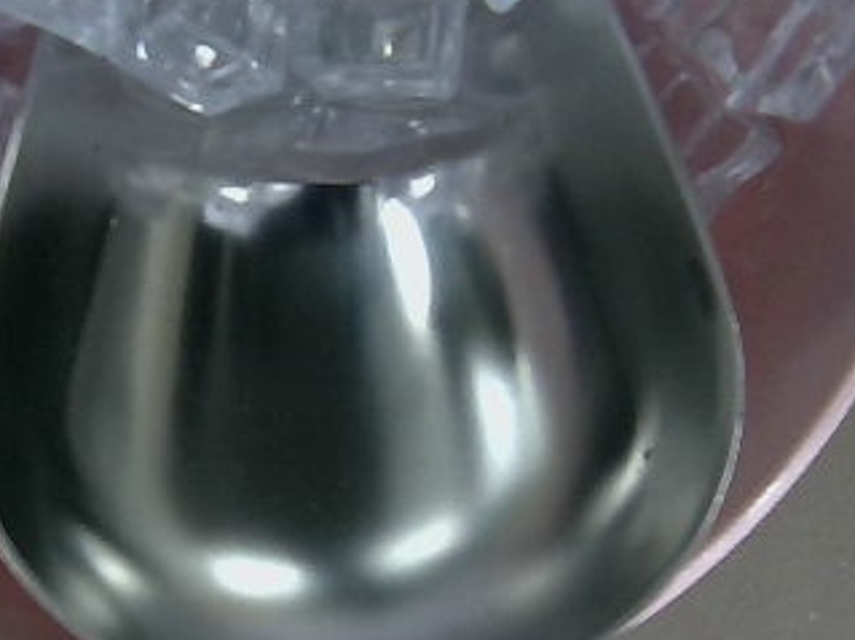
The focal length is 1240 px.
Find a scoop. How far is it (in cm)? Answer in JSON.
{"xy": [344, 437], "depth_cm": 14.0}
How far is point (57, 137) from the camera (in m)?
0.165
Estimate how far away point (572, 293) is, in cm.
15.2
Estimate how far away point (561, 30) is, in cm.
17.2
